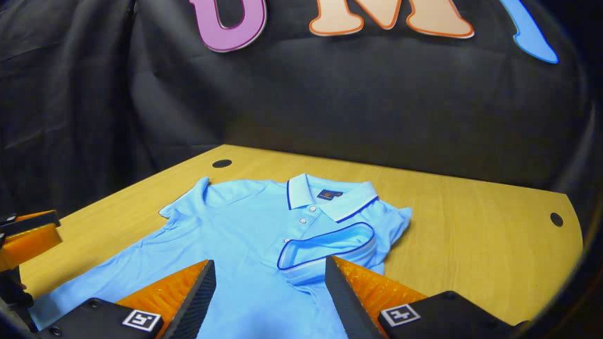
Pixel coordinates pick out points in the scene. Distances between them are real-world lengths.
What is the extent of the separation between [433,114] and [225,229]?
18.38 inches

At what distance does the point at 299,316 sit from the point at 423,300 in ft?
0.51

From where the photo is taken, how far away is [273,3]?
1.242 feet

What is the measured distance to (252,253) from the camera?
0.873ft

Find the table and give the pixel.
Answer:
[487,230]

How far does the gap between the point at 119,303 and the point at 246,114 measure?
58.8 cm

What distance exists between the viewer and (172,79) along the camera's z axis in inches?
23.56

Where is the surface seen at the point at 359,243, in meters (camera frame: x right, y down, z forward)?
(0.074, 0.103, 0.256)

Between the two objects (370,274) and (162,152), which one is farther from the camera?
(162,152)

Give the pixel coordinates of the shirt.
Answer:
(242, 238)

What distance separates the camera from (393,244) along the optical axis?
0.27 m

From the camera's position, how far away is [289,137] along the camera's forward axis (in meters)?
0.58

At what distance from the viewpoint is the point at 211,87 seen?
1.872ft

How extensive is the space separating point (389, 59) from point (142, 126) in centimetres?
86.5

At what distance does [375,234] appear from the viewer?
248mm

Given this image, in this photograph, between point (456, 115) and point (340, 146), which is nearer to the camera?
point (456, 115)

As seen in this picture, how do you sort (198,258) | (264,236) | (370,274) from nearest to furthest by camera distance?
(370,274) → (198,258) → (264,236)

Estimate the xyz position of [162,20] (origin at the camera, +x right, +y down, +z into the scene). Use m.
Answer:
(-0.440, -0.576, 0.468)

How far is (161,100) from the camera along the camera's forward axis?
2.136 feet
